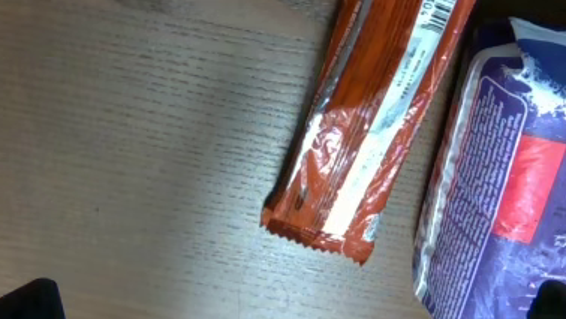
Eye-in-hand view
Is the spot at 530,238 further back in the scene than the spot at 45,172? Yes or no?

no

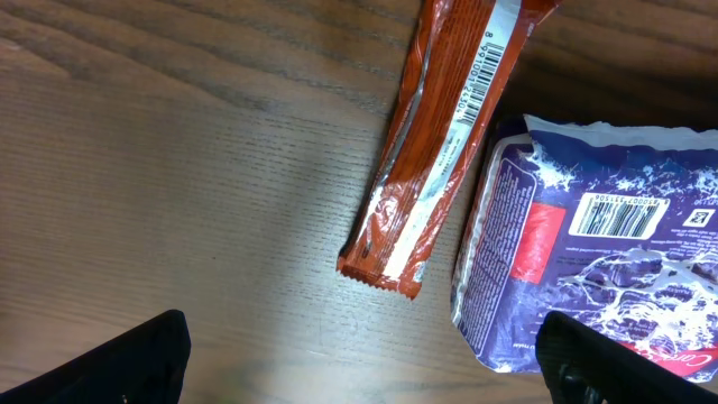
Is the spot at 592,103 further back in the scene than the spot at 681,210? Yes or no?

yes

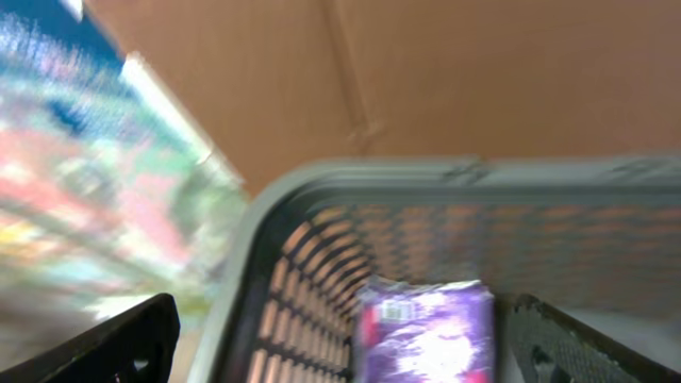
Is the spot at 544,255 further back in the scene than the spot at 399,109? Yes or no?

no

